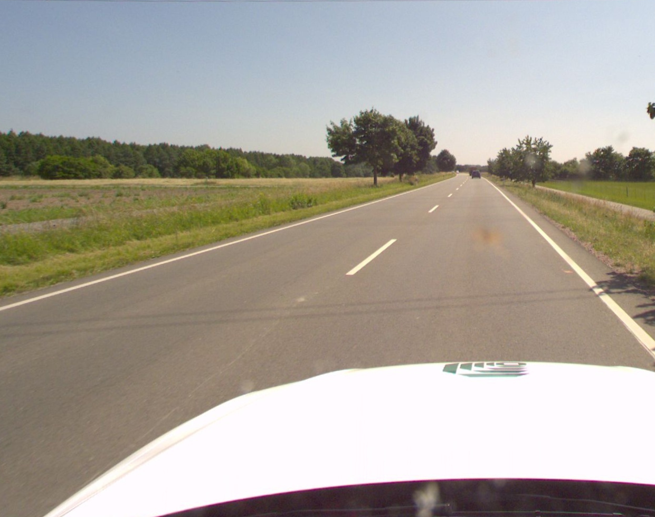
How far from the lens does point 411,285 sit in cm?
711

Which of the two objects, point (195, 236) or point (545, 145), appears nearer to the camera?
point (195, 236)

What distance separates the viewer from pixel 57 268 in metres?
10.3

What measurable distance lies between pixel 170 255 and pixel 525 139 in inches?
1810

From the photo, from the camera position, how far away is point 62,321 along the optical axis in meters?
6.68

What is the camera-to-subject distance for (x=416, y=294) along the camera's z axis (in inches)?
256

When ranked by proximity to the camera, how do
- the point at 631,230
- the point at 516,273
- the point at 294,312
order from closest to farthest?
the point at 294,312 → the point at 516,273 → the point at 631,230

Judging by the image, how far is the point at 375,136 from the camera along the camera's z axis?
42523 millimetres

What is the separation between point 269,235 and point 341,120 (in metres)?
33.2

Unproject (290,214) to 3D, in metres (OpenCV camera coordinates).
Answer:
(-1.18, -1.59, 19.81)

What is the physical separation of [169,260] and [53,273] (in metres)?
1.65

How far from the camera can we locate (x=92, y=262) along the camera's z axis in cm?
1080

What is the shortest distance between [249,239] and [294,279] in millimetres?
5340

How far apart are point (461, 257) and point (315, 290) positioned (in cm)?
305

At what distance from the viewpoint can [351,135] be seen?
43387 mm

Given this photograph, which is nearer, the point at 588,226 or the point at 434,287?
the point at 434,287

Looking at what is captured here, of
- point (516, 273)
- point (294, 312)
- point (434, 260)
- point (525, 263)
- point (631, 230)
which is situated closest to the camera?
point (294, 312)

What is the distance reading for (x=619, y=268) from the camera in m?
7.30

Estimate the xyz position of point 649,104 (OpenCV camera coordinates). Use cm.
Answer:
(528, -243, 724)

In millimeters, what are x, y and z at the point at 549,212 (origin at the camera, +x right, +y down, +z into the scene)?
(7778, -1452, 16961)

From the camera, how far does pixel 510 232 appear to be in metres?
12.1

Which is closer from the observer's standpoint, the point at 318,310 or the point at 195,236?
the point at 318,310

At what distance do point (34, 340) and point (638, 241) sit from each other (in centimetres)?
971
